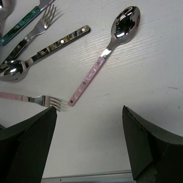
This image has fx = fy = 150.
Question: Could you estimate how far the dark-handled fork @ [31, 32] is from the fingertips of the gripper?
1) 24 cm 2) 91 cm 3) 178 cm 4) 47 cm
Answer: 1)

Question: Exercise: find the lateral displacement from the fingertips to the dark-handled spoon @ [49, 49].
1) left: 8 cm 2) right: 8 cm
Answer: 1)

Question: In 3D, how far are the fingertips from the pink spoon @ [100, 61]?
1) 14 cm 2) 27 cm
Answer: 1)

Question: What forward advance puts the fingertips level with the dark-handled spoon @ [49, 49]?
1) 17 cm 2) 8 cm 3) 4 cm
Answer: 1)

